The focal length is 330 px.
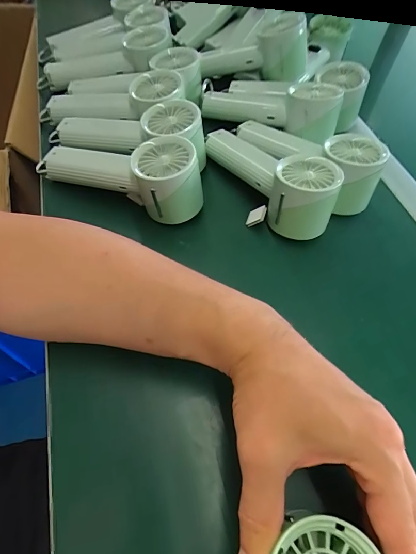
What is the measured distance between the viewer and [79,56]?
43.3 centimetres

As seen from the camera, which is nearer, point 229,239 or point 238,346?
point 238,346

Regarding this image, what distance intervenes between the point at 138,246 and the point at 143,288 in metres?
0.042

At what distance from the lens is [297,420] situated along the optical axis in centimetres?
17.2

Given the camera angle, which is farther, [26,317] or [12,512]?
[12,512]

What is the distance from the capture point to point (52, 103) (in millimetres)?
399

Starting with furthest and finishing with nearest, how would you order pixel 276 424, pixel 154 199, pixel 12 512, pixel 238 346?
pixel 12 512
pixel 154 199
pixel 238 346
pixel 276 424

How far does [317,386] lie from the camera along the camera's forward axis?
17.6 cm

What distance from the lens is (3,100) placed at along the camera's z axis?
699 mm

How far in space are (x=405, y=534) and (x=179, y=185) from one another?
0.278 meters

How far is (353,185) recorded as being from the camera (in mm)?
323

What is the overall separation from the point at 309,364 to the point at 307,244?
7.07 inches

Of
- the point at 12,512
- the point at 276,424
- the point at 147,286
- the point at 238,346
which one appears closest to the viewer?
the point at 276,424

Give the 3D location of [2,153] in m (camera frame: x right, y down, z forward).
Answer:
(-0.260, -0.157, 0.417)

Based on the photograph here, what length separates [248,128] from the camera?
40.3cm

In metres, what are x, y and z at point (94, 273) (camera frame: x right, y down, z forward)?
(-0.077, -0.002, 0.222)

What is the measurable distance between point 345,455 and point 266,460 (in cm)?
4.0

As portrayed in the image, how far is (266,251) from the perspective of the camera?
347 mm

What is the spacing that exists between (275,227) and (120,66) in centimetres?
28.9

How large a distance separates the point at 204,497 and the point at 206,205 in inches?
10.16

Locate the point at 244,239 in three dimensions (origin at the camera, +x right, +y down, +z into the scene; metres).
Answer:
(0.040, -0.041, 0.354)

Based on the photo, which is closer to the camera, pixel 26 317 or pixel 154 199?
pixel 26 317

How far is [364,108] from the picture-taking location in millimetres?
1011
